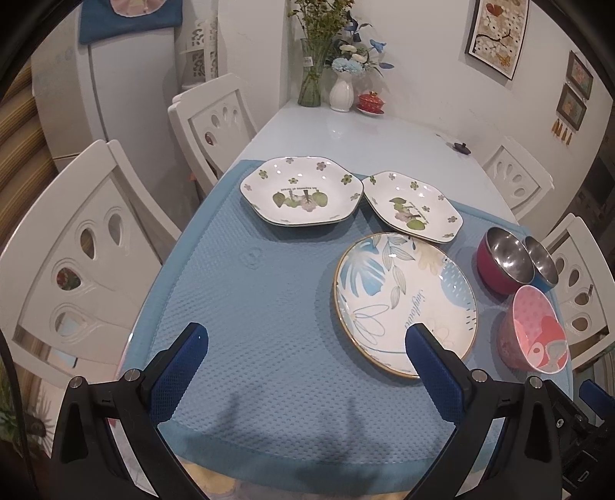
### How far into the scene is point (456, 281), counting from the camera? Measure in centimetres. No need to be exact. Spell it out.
twenty-eight centimetres

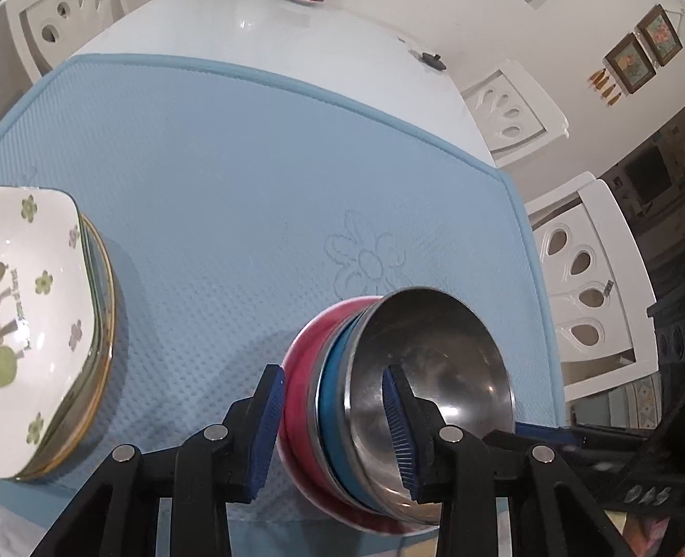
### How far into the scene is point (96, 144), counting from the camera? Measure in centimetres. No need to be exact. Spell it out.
twenty-one centimetres

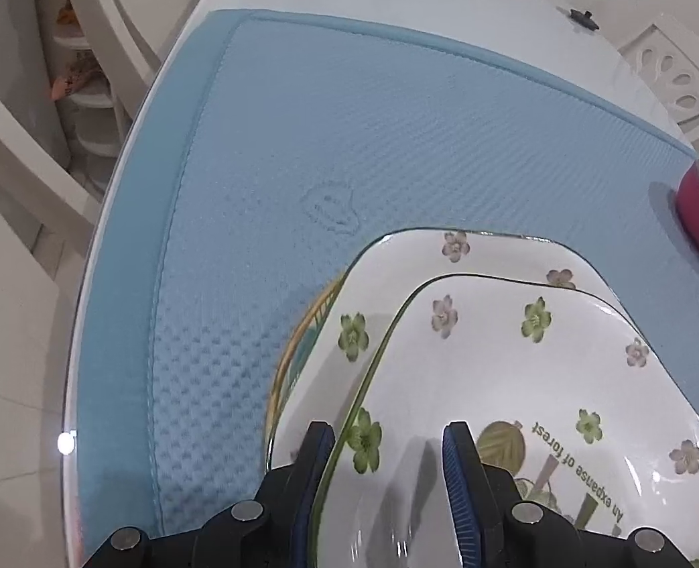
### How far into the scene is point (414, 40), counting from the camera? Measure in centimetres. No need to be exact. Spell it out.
thirty-three centimetres

